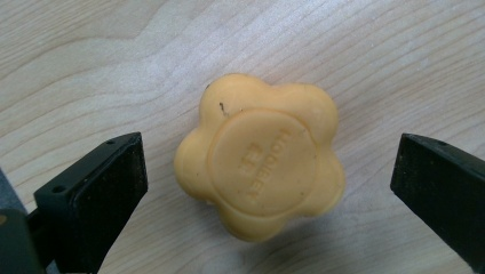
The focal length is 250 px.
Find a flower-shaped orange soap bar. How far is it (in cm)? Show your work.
Location: (257, 166)
Edges: (179, 147), (342, 172)
Size in pixels = √((342 - 179)² + (172 - 147)²) = 165 px
Real size ≈ 6.0 cm
Distance = focal length × real size / size in pixels = 250 × 6.0 / 165 = 9.1 cm
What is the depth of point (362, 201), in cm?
12.2
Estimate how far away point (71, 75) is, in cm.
11.8
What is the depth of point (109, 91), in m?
0.118
